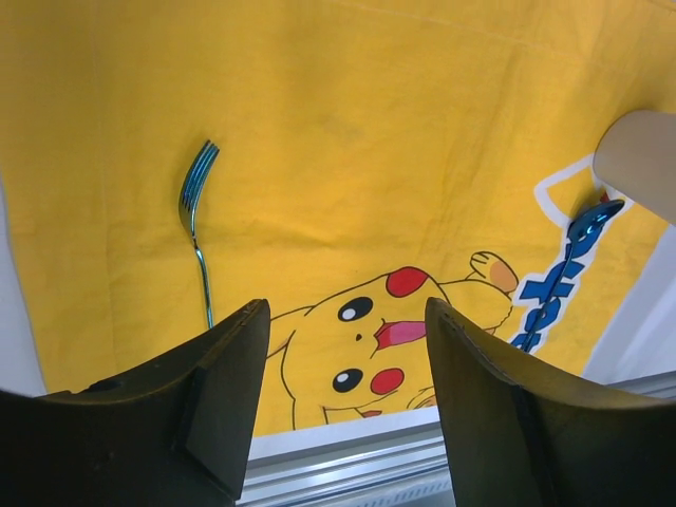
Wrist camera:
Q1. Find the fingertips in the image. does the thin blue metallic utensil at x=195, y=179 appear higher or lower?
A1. In the image, the thin blue metallic utensil at x=195, y=179 appears higher than the fingertips.

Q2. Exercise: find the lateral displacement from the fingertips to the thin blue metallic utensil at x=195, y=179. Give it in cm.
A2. Just about 8.3 cm to the left.

